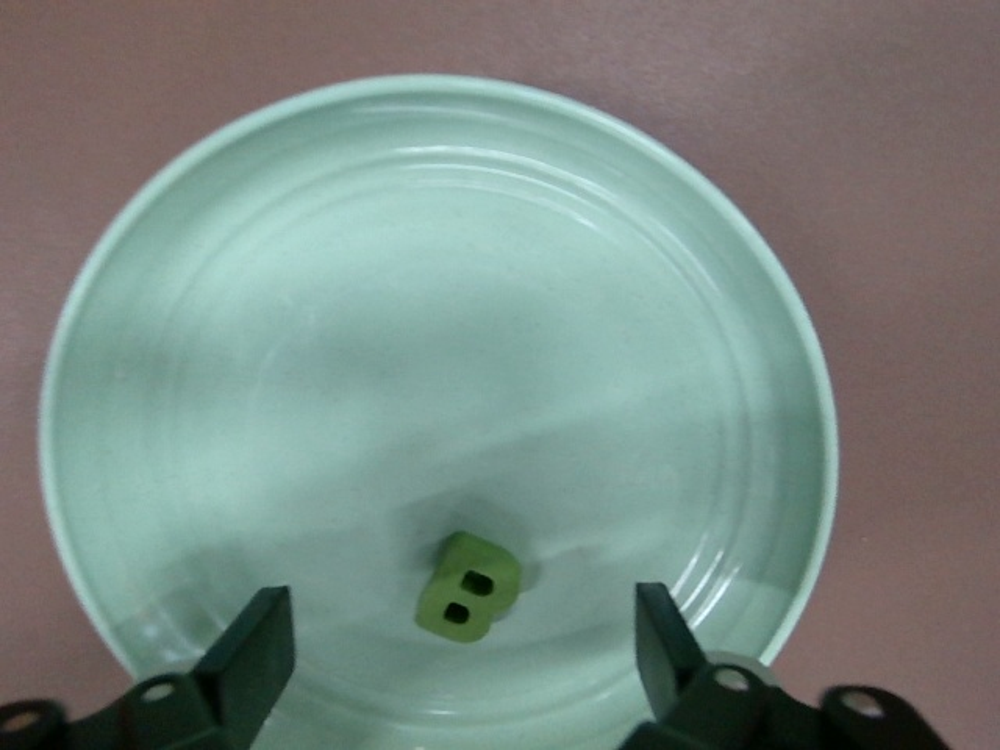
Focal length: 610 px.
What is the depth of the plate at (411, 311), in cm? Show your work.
True span ~ 18.9 cm
Edges: (41, 413), (833, 413)
Span in pixels = 833 - 41 = 792 px
Depth = focal length * true span / span in pixels = 610 * 18.9 / 792 = 14.6 cm
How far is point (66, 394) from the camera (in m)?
0.146
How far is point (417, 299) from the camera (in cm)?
16.0
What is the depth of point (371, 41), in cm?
14.9
